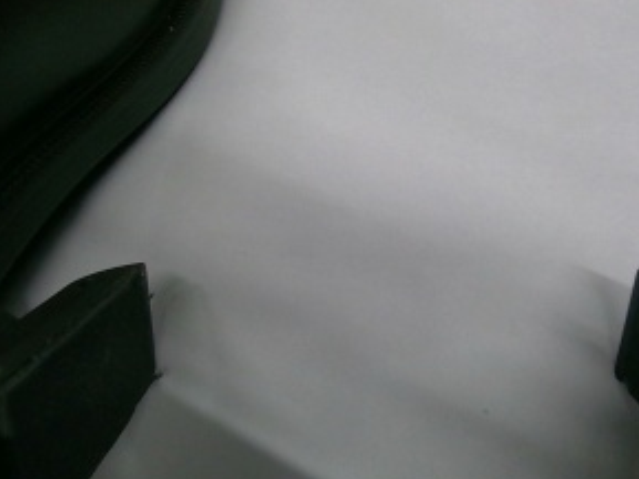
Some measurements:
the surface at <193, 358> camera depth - 11.4 cm
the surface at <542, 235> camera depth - 13.4 cm
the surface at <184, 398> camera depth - 10.9 cm
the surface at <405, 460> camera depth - 11.9 cm
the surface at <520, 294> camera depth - 13.0 cm
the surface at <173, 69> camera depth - 15.2 cm
